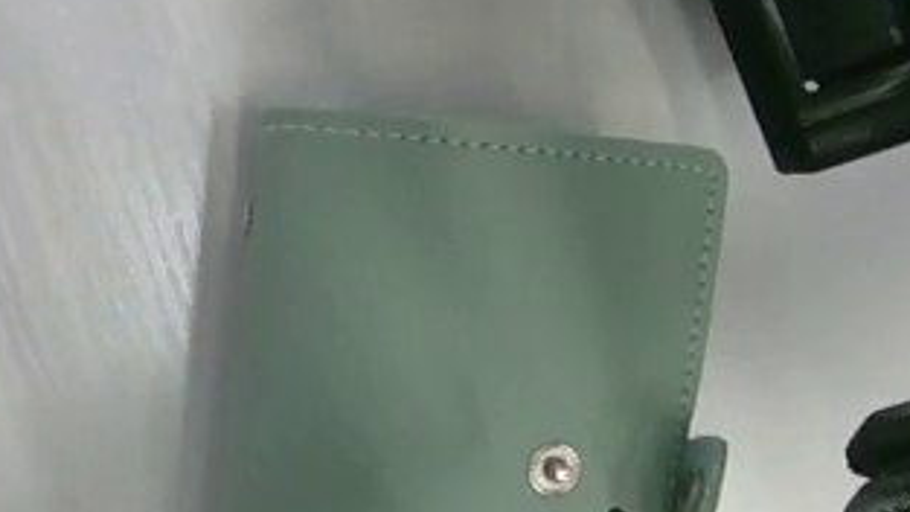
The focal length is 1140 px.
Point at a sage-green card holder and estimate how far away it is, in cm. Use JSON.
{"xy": [472, 312], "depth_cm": 18.7}
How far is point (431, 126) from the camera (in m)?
0.179
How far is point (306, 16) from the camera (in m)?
0.179
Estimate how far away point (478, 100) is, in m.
0.197
